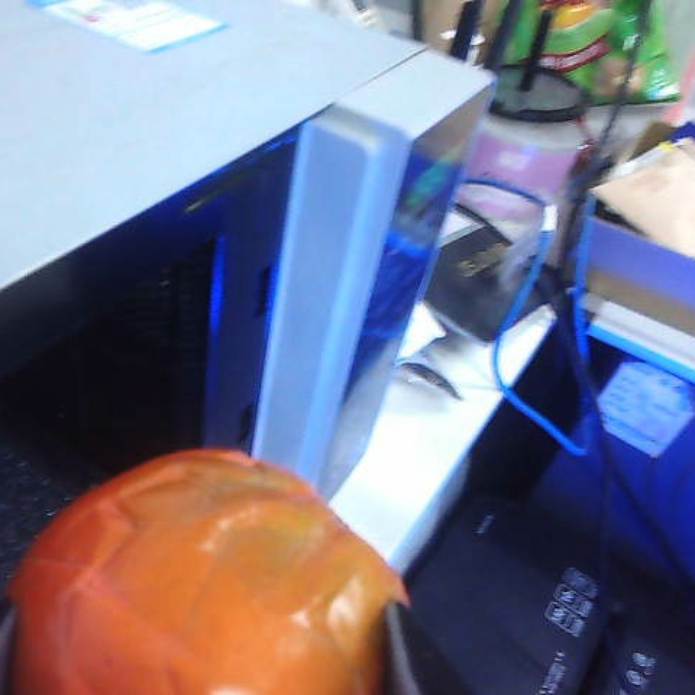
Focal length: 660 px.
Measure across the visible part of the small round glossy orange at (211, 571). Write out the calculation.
Physical size: about 6.0 cm
Endpoints: (18, 571), (394, 571)
Apparent size = 394 - 18 = 376 px
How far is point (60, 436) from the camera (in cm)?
37.0
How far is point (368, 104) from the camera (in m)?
0.218
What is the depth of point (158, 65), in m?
0.219
